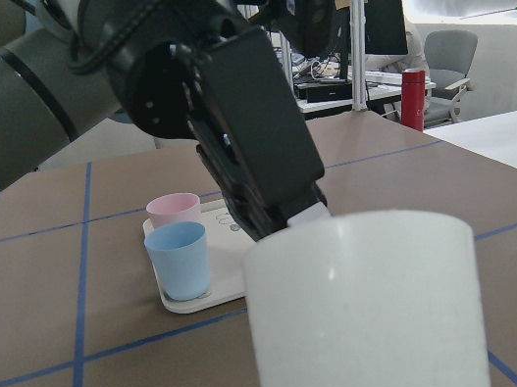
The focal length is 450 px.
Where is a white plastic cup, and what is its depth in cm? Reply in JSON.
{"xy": [364, 301], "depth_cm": 13.8}
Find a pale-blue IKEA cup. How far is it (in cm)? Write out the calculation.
Location: (184, 271)
Edge pixels: (173, 224), (183, 299)
Size in pixels = √((183 - 173)² + (299 - 224)²) = 76 px
True size ≈ 10.4 cm
Distance = focal length × true size / size in pixels = 450 × 10.4 / 76 = 61.6 cm
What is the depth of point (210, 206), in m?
0.845
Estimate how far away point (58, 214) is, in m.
0.886
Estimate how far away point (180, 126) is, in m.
0.255
